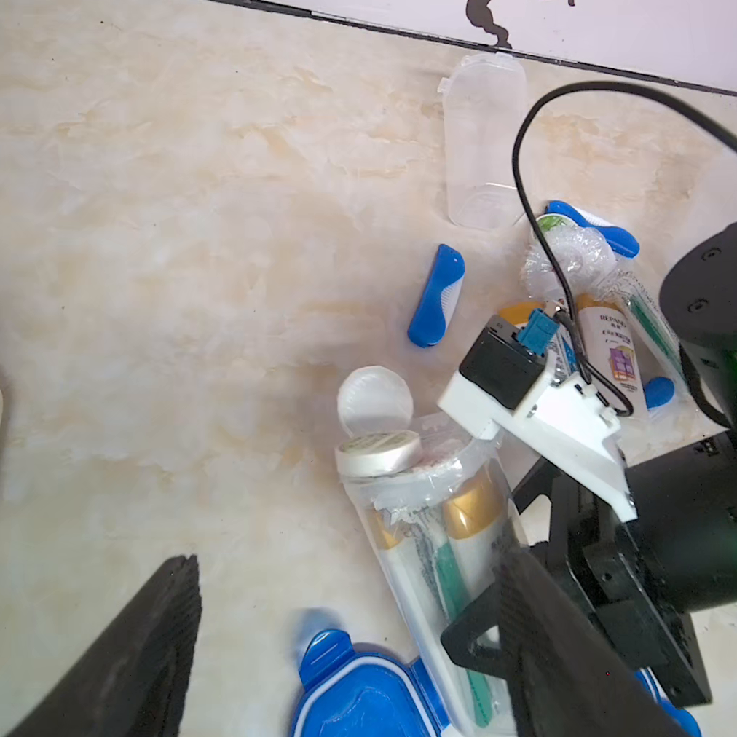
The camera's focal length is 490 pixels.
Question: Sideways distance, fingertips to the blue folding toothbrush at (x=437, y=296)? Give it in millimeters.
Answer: Best guess: 79 millimeters to the right.

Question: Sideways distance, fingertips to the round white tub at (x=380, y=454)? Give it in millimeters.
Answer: Best guess: 18 millimeters to the right.

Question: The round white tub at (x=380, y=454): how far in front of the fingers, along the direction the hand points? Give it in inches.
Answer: I'd say 4.6 inches.

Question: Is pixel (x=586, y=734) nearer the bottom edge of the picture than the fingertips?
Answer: Yes.

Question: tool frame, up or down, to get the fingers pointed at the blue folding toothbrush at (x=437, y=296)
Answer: Go down.

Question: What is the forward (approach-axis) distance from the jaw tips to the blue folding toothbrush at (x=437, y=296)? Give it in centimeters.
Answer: Approximately 30.6 centimeters.

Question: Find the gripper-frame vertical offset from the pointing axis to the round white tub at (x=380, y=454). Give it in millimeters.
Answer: Go 77 millimeters down.

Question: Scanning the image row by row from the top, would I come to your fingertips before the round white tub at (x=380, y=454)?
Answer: No.

